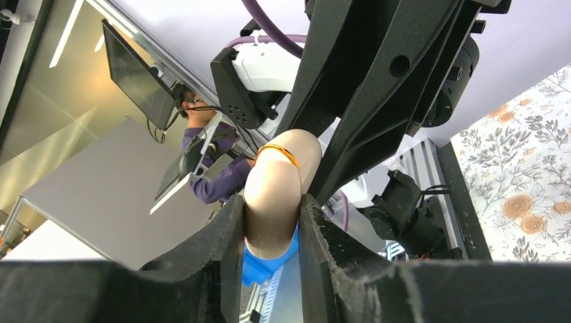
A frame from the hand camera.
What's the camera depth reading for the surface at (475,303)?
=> Roughly 32 millimetres.
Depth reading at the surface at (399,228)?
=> Roughly 496 millimetres.
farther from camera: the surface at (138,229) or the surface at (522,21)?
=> The surface at (138,229).
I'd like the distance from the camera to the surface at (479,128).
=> Roughly 667 millimetres.
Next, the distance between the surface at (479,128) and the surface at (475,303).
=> Roughly 735 millimetres.
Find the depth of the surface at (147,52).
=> Roughly 789 millimetres.
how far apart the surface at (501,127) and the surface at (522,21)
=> Roughly 196 millimetres.
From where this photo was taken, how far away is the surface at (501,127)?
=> Roughly 623 millimetres.
